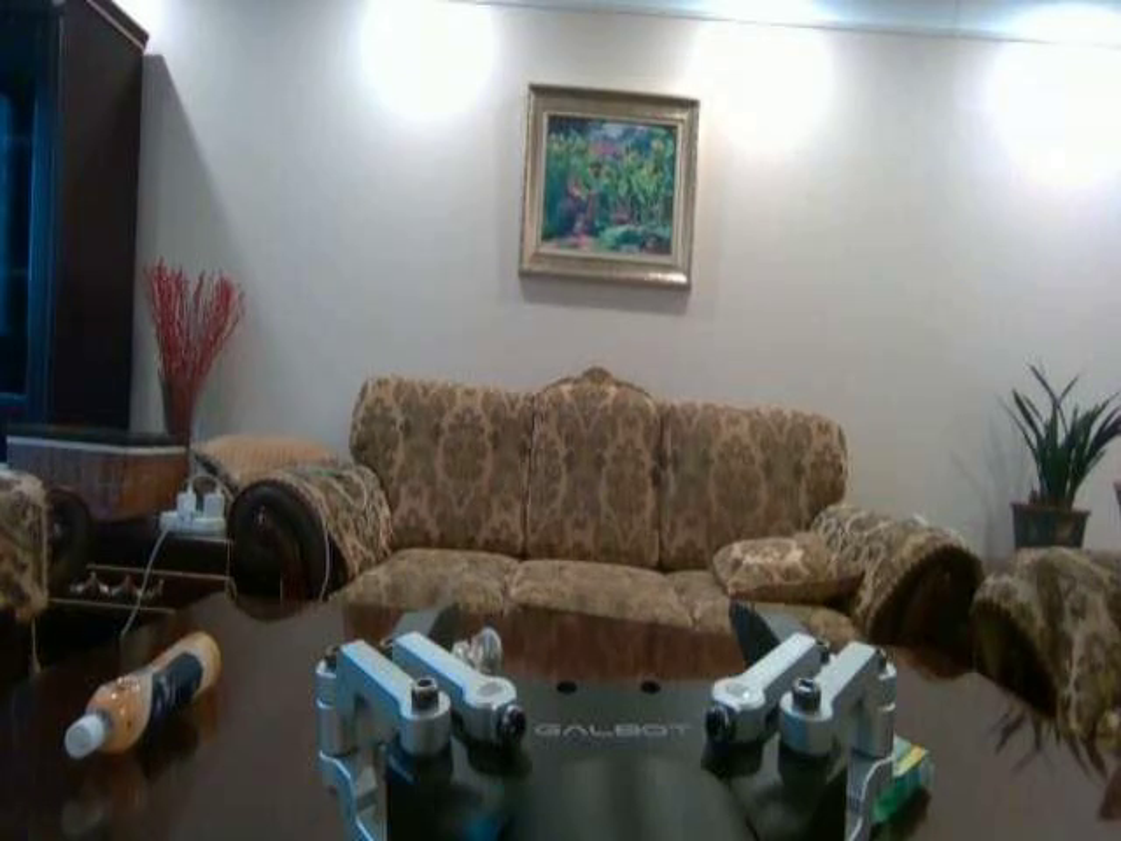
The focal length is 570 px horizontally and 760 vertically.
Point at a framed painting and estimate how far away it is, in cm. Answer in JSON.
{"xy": [606, 184], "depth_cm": 263.5}
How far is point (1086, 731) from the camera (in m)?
1.288
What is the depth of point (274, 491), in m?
1.725
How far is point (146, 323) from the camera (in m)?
2.635
